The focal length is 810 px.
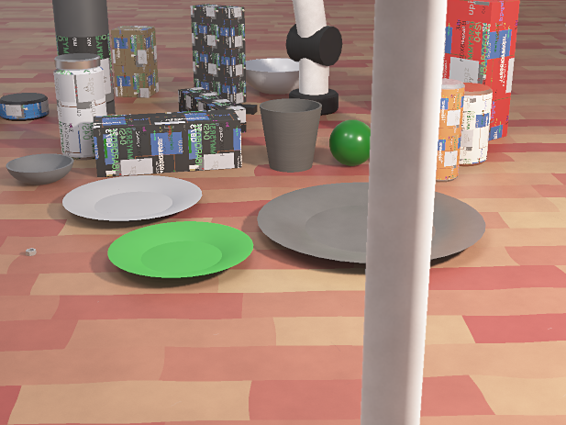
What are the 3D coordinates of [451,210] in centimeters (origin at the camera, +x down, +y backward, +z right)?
(-0.2, -96.1, 20.2)

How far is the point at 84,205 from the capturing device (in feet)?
3.26

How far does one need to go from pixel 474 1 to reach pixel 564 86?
56.3 centimetres

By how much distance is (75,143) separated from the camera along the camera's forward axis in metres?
1.19

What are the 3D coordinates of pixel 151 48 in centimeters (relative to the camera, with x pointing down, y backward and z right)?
(-32.8, -161.2, -26.2)

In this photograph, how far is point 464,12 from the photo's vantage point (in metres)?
1.25

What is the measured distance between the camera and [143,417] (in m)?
0.59

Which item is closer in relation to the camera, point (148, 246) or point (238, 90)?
point (148, 246)

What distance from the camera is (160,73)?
1853 millimetres

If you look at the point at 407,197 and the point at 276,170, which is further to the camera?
the point at 276,170

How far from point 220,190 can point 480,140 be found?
38.4 centimetres

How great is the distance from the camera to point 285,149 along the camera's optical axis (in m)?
1.13

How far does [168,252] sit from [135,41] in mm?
820

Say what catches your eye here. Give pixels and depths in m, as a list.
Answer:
- plate [132, 197]: 1.034 m
- box [135, 61]: 1.589 m

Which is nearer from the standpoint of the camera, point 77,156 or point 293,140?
point 293,140

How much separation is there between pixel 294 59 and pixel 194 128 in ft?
1.33

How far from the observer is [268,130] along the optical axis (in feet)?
3.72

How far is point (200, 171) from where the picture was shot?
1153mm
